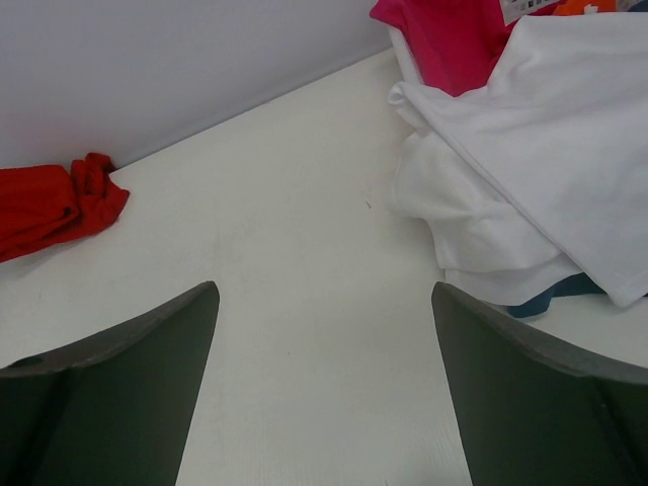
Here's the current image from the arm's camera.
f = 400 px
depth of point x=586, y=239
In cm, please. about 29.9 cm
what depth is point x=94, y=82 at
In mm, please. about 631 mm
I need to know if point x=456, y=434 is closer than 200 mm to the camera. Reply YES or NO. NO
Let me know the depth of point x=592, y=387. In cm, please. about 6.1 cm
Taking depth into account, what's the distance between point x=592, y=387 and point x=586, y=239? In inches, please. about 11.3 in
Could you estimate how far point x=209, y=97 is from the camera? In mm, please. about 688 mm
